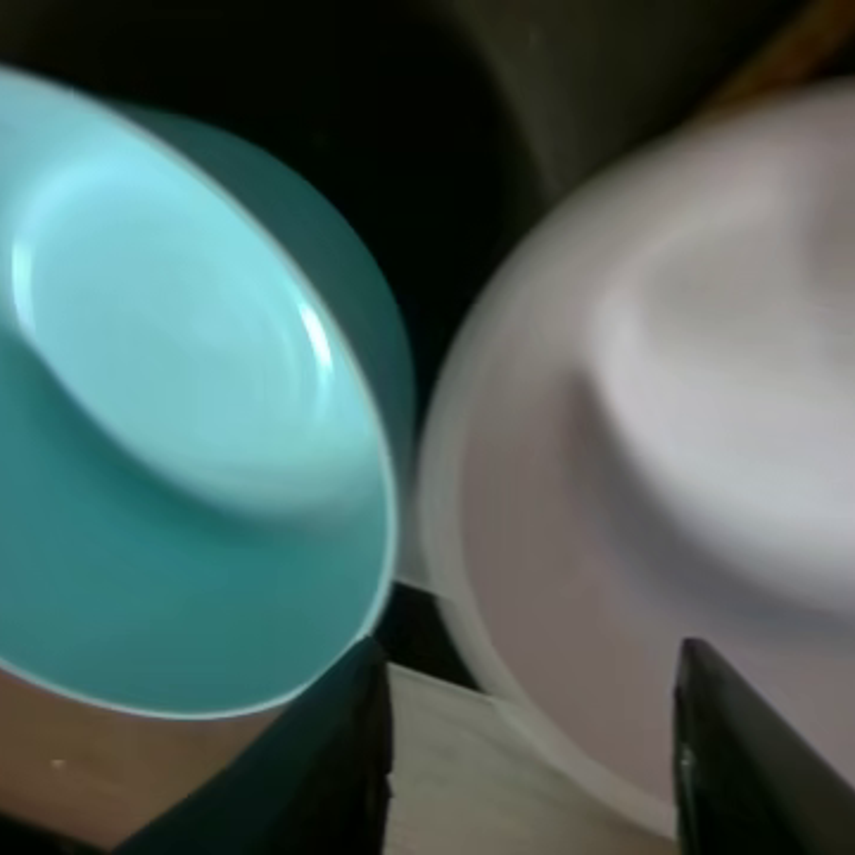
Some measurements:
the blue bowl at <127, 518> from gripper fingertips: 126 mm
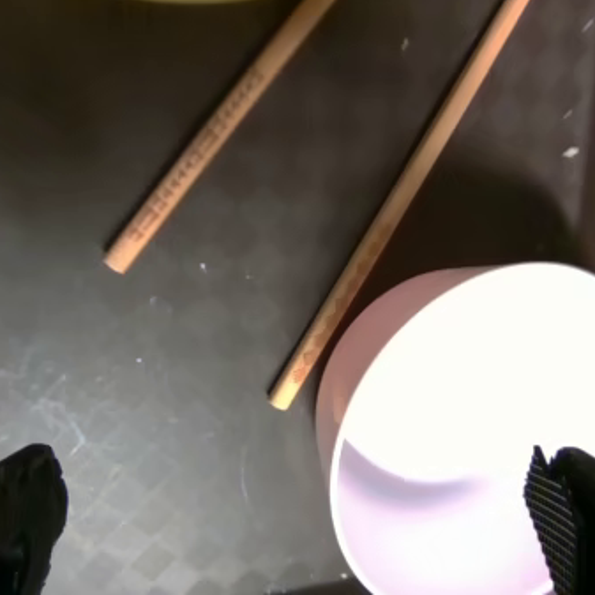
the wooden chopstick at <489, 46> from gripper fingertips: 165 mm
